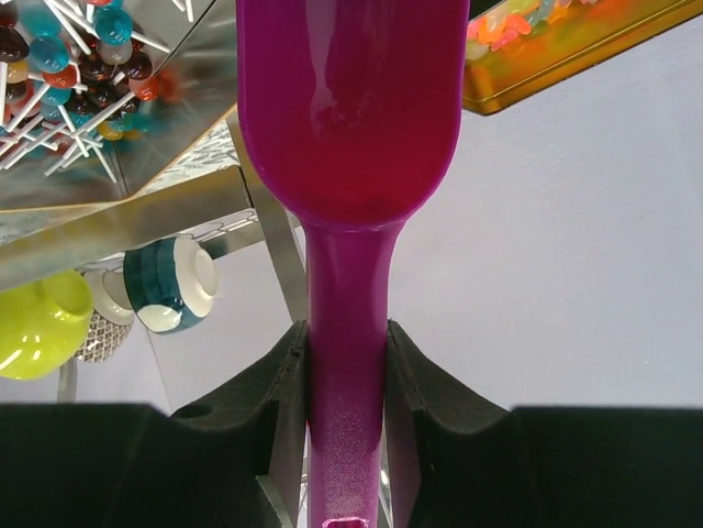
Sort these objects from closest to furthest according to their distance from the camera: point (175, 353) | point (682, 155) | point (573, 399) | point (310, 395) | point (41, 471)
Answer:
point (41, 471)
point (310, 395)
point (682, 155)
point (573, 399)
point (175, 353)

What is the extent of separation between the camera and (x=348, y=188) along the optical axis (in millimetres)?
89

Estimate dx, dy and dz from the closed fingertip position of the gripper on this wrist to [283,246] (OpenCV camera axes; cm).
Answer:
(-4.3, -3.4, 13.3)

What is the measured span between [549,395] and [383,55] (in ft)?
1.670

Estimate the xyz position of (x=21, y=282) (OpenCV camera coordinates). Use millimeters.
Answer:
(-224, 9, 289)

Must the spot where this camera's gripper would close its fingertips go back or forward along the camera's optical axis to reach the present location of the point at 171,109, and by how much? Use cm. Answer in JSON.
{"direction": "forward", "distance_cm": 7.3}

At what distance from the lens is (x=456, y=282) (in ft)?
1.745

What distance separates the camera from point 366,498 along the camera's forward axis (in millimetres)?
118

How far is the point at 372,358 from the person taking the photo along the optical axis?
4.33 inches

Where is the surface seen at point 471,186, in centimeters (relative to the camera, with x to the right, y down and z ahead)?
(14.1, -9.7, 50.7)

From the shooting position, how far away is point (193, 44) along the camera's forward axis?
0.203 meters

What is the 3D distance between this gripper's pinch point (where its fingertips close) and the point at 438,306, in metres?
0.414

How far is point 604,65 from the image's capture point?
1.416 ft

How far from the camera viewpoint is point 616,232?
0.449 metres

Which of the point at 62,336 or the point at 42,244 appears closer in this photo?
the point at 42,244

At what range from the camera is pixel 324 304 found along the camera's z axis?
0.342ft

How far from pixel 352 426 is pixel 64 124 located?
213 millimetres

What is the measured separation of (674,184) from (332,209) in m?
0.468

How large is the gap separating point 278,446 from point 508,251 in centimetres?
47.5

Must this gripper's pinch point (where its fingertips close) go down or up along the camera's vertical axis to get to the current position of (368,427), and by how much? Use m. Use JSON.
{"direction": "down", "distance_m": 0.022}

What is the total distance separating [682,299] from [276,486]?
0.502 m

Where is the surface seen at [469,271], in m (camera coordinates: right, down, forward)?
(0.142, 0.003, 0.523)

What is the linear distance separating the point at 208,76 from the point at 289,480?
187 millimetres

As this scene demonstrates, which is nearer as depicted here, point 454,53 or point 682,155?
point 454,53

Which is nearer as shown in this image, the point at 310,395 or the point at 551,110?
the point at 310,395

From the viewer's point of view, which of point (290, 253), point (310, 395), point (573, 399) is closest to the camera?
point (310, 395)

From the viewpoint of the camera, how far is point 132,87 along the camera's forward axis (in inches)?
8.12
